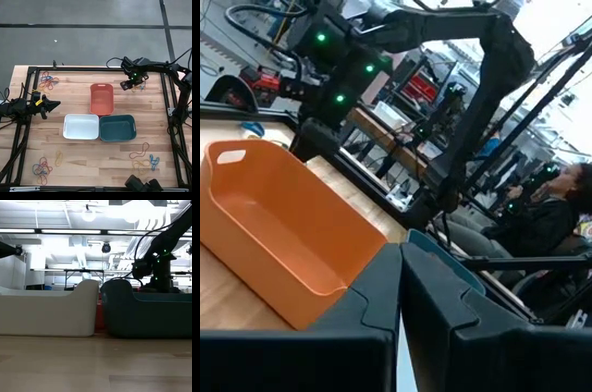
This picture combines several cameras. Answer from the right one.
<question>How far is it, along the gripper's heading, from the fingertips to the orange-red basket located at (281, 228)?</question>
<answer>29.8 centimeters</answer>
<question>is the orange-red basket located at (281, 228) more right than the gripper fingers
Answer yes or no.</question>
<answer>no</answer>
